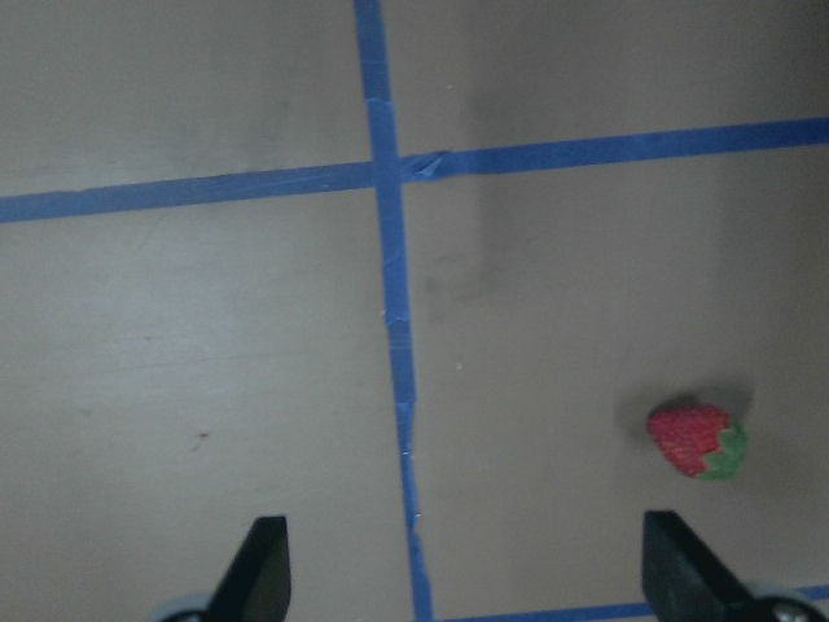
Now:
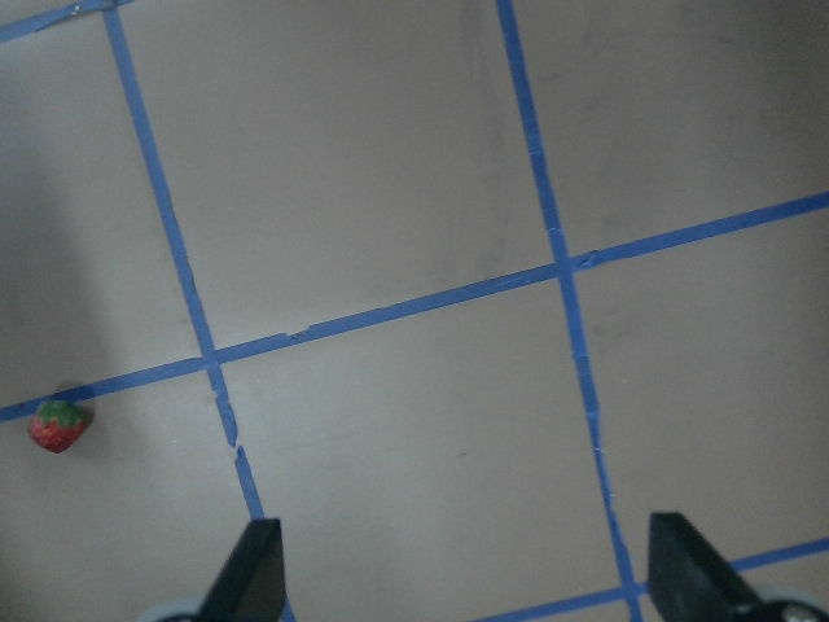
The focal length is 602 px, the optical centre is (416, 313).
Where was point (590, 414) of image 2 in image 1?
[401, 404]
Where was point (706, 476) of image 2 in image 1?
[555, 507]
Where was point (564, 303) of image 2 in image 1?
[380, 233]
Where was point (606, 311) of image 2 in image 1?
[448, 256]
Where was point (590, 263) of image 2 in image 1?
[431, 172]
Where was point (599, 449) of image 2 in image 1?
[408, 453]
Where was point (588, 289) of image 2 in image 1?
[424, 216]
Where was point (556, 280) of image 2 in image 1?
[371, 192]
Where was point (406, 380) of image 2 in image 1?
[112, 315]
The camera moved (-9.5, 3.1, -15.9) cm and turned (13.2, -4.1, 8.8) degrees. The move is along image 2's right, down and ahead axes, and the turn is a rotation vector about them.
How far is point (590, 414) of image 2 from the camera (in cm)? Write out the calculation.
Same point in image 1: (401, 404)
Lens distortion: small
Without the rotation = (401, 404) rotated by (-13.2, 4.1, -8.8) degrees = (471, 551)
Disparity in y = 551 - 414 = 137 px
Pixels from centre = 551 - 313 = 238 px
Depth = (focal length × move down - pixels from centre × move ahead) / disparity = (602 × 3.1 - 238 × (-15.9)) / 137 = (1866.2 - (-3784.2)) / 137 = 5650.4 / 137 = 41.2 cm
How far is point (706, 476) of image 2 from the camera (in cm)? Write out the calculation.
Same point in image 1: (555, 507)
Lens distortion: small
Without the rotation = (555, 507) rotated by (-13.2, 4.1, -8.8) degrees = (663, 650)
Disparity in y = 650 - 476 = 174 px
Pixels from centre = 650 - 313 = 337 px
Depth = (focal length × move down - pixels from centre × move ahead) / disparity = (602 × 3.1 - 337 × (-15.9)) / 174 = (1866.2 - (-5358.3)) / 174 = 7224.5 / 174 = 41.5 cm
